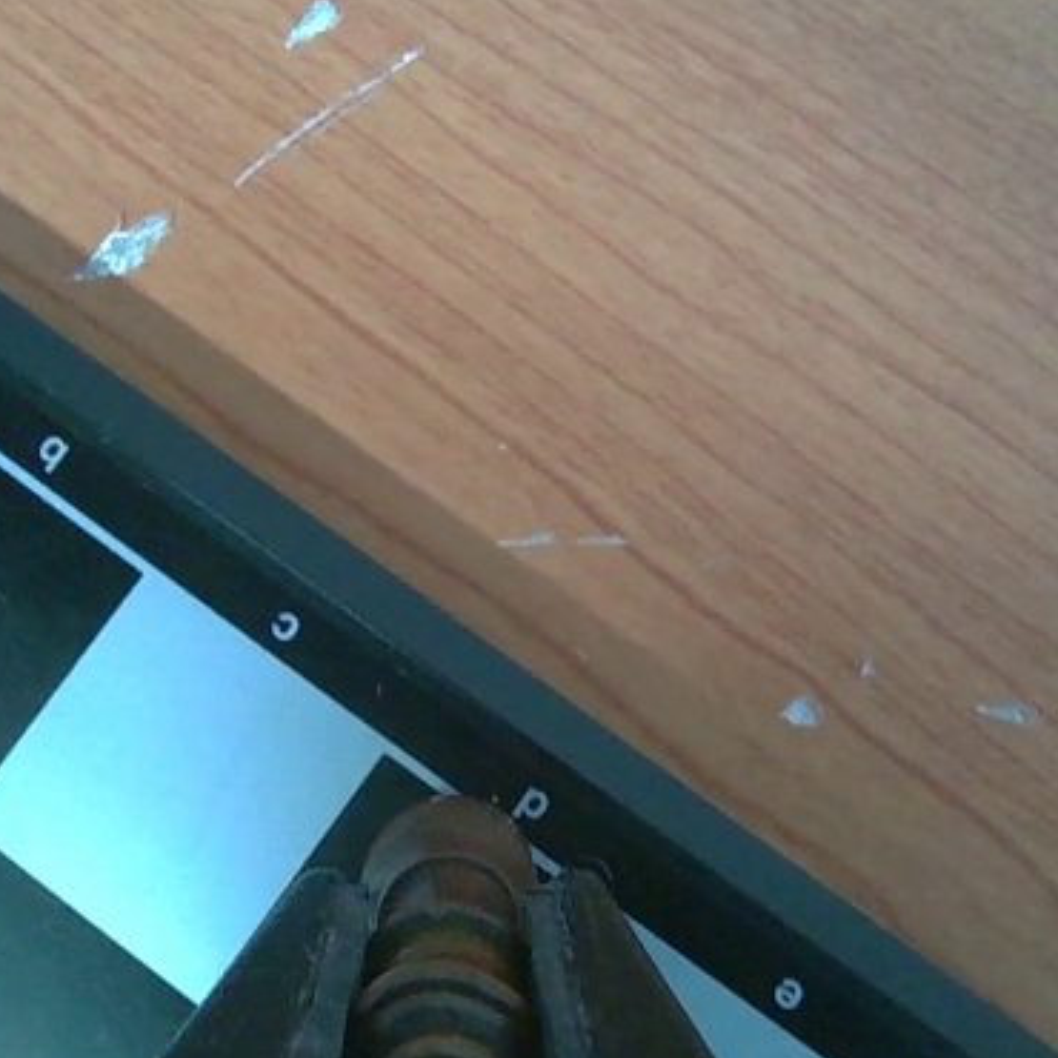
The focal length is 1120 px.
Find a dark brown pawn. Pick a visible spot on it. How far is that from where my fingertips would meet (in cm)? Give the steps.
Where the fingertips would meet: at (454, 935), depth ≈ 9.5 cm
Dark brown pawn: at (444, 1039), depth ≈ 6.3 cm
Forward = object depth − fingertip depth = 6.3 − 9.5 = -3.2 cm
Right of the fingertips ≈ -0.1 cm
Down from the fingertips ≈ -0.5 cm
Straight-line distance = √(forward² + right² + down²) = √((-3.2)² + (-0.1)² + (-0.5)²) = 3.2 cm
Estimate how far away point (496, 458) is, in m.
0.137
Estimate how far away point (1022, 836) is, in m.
0.130
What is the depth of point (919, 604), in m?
0.134
